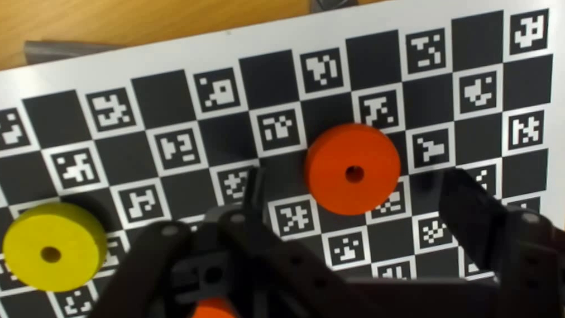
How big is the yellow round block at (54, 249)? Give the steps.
Actual size ≈ 3.7 cm
Edges: (48, 202), (61, 292)
Apparent size = √((61 - 48)² + (292 - 202)²) = 91 px
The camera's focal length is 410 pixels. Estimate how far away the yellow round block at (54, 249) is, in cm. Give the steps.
Depth = focal length · actual size / apparent size = 410 · 3.7 / 91 = 16.7 cm
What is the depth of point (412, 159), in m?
0.168
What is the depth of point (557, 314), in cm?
7.6
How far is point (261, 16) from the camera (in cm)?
16.6
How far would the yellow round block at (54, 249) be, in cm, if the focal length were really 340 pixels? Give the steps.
Depth = focal length · actual size / apparent size = 340 · 3.7 / 91 = 13.8 cm
